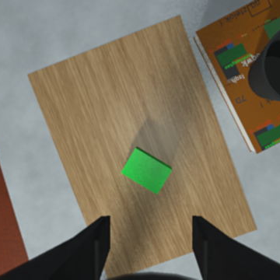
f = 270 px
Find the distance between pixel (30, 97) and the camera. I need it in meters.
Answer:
Pixel (30, 97) sits about 0.427 meters away.
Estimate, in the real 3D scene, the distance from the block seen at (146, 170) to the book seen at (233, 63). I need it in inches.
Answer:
It's about 7.7 inches.
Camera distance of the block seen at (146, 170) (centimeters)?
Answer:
It's about 39.4 centimeters away.
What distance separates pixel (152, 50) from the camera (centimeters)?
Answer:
Looks like 40.9 centimeters.
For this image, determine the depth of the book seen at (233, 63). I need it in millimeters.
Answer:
About 375 millimeters.
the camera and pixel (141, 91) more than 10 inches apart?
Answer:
Yes.
